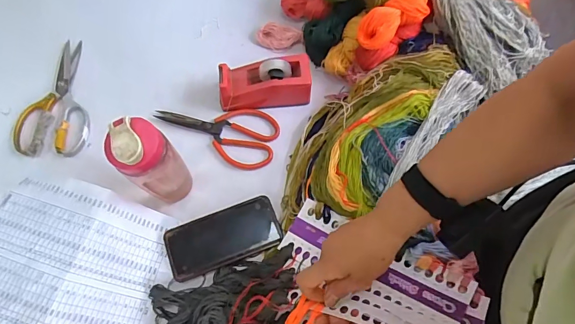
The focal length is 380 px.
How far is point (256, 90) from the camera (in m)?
0.591
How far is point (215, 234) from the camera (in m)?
0.552
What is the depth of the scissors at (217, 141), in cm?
62.6
